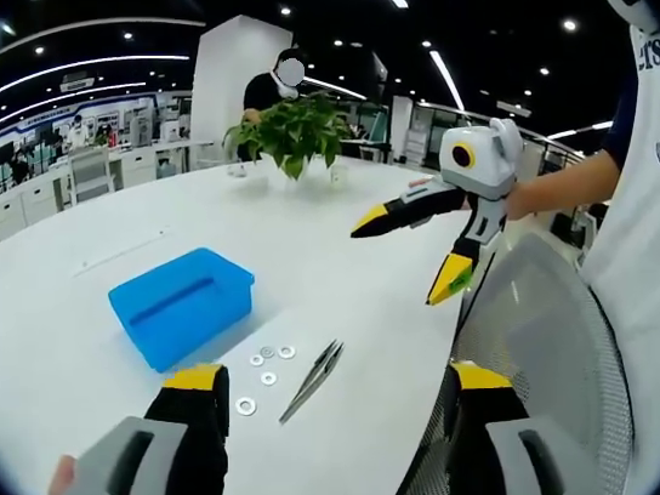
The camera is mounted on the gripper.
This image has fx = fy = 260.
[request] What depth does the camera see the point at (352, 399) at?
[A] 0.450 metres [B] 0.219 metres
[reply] [B] 0.219 metres
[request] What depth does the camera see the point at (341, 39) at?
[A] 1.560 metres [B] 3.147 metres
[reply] [B] 3.147 metres
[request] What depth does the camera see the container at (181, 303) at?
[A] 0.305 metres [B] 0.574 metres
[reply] [A] 0.305 metres
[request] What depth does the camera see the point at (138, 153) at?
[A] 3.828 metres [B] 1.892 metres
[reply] [B] 1.892 metres
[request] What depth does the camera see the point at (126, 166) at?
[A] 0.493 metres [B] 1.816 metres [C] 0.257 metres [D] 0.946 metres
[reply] [B] 1.816 metres
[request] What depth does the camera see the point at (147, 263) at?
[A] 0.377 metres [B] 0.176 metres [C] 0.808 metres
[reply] [A] 0.377 metres
